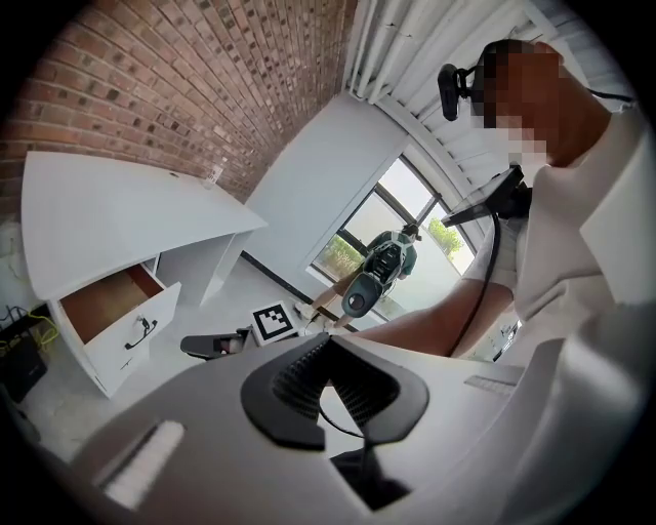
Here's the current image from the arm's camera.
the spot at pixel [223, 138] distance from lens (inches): 32.5
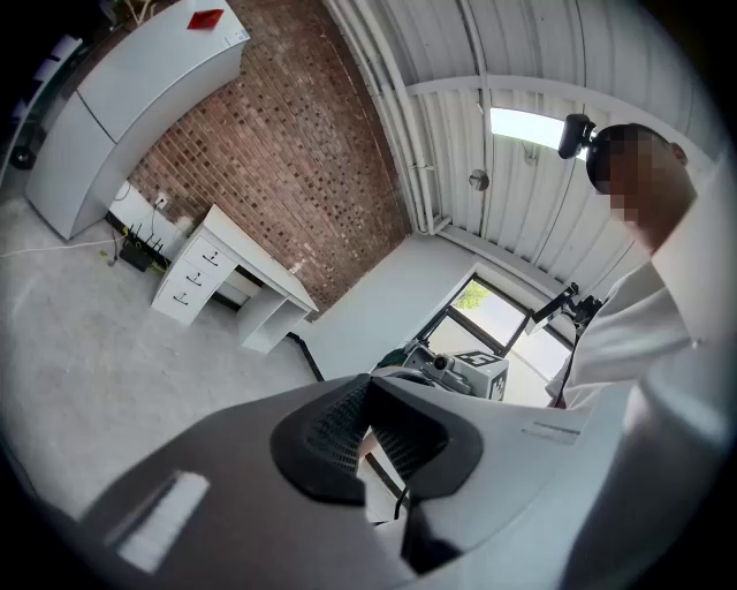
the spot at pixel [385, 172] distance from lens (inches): 77.3
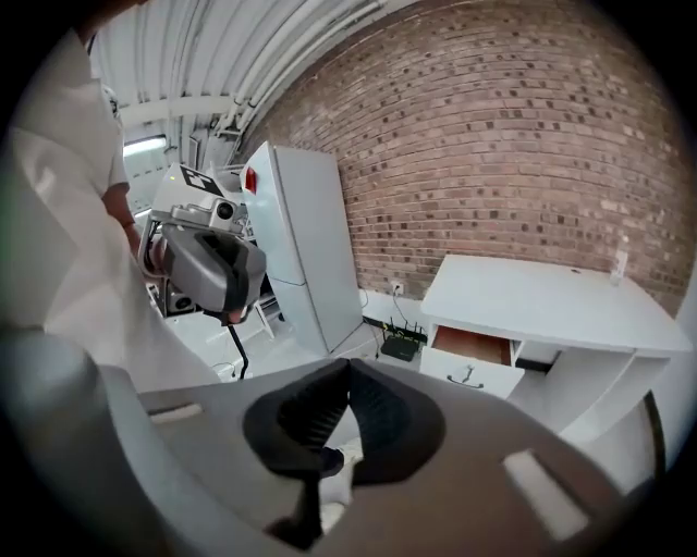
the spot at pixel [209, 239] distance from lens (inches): 5.0
